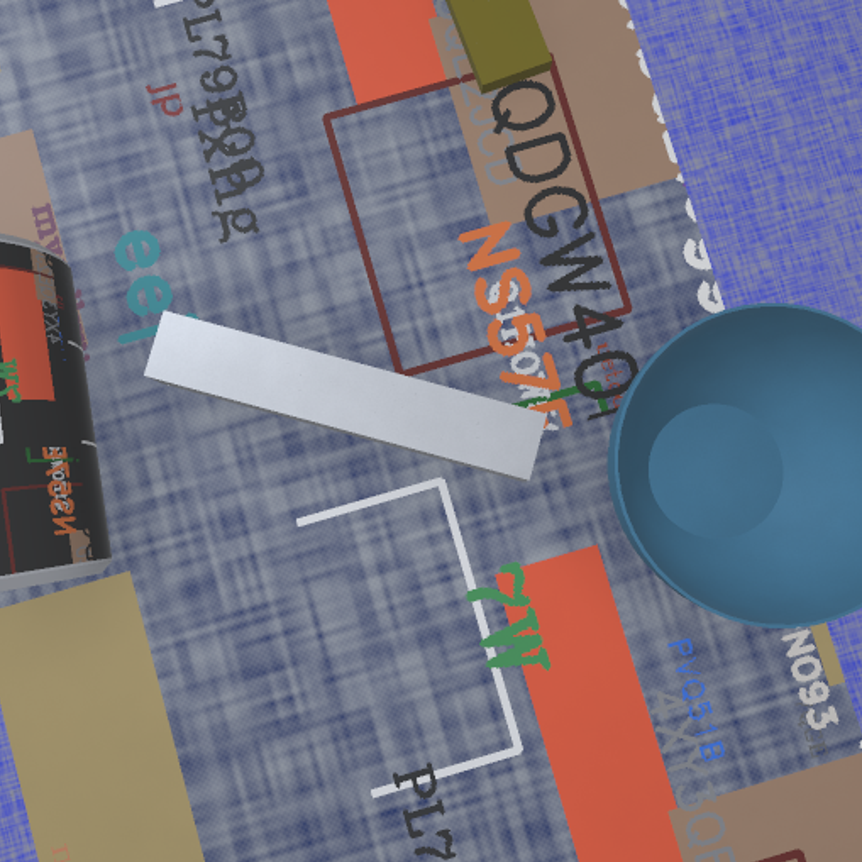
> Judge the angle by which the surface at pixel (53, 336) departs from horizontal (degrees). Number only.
73
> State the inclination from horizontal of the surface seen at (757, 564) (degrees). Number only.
51
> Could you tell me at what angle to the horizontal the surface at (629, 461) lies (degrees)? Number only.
51
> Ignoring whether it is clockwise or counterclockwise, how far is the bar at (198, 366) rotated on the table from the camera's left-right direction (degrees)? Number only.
15
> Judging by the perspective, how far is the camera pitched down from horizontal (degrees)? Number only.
84
